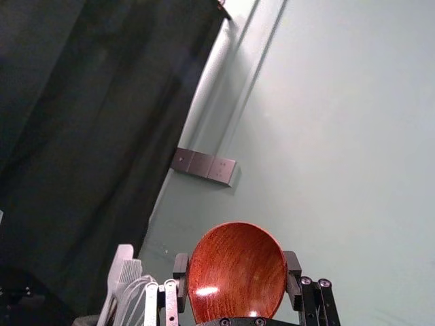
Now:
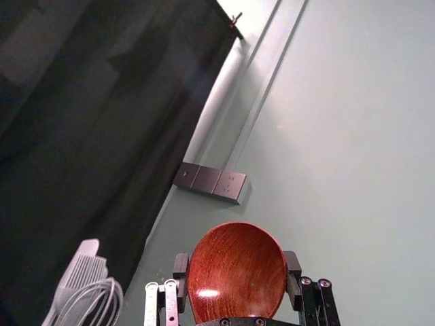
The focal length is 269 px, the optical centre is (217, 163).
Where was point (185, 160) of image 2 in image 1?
[180, 146]
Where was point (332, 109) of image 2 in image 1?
[313, 98]
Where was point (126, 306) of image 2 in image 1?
hidden
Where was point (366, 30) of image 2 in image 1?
[348, 19]
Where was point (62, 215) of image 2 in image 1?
[75, 203]
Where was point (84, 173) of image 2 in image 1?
[91, 165]
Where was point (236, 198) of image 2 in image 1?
[228, 182]
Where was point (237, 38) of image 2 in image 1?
[225, 19]
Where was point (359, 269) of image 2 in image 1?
[328, 241]
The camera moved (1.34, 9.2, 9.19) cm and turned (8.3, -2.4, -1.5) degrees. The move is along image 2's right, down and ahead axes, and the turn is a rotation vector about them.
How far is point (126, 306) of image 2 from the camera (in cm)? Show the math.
In image 1: hidden, so can't triangulate
Depth ≈ 81.6 cm
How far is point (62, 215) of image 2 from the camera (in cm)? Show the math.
In image 1: (75, 203)
Lens distortion: small
With the camera's turn undone = (75, 203) rotated by (-8.3, 2.4, 1.5) degrees = (83, 239)
Parallax in y = 239 - 215 = 24 px
Pixels from centre = 239 - 163 = 76 px
Depth = (focal length * move down - pixels from centre * move ahead) / parallax = (269 * 9.2 - 76 * 9.19) / 24 = (2474.8 - 698.44) / 24 = 1776.36 / 24 = 74.0 cm
